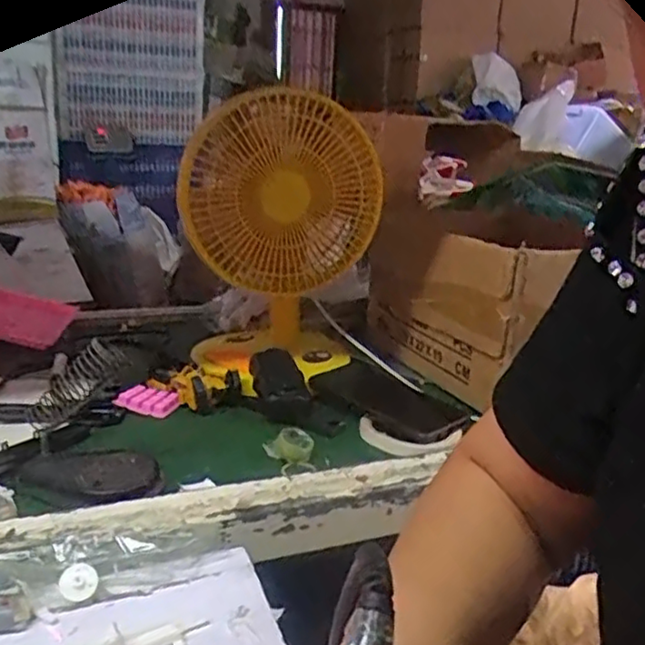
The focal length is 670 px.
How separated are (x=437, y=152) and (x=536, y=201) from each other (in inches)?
50.22

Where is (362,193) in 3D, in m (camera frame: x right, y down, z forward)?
(0.044, -0.139, 0.723)

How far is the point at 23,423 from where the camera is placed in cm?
64.8

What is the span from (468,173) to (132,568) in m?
2.082

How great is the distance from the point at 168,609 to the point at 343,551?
17.0 cm

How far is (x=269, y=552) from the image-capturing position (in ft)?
1.695

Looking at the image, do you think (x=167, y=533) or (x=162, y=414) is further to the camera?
(x=162, y=414)

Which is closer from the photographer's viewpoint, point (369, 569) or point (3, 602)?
point (369, 569)

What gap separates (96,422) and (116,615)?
0.868 ft

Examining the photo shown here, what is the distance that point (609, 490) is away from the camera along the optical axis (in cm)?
34.0

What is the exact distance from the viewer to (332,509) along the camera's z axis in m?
0.531

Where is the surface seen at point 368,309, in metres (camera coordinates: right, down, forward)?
(0.067, -0.019, 0.986)

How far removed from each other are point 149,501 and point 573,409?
32.2 centimetres

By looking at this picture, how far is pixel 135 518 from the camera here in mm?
488

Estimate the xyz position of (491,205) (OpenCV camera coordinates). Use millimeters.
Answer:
(262, -181, 1043)

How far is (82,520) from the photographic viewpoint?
0.483 meters

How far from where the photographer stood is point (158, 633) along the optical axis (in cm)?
39.8

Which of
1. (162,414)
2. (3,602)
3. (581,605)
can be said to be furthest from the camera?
(162,414)

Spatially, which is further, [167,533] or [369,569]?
[167,533]

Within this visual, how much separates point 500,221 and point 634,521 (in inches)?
27.51

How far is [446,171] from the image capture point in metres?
2.244

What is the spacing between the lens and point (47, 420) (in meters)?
0.659

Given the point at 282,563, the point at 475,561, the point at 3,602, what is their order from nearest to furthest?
the point at 475,561 < the point at 3,602 < the point at 282,563
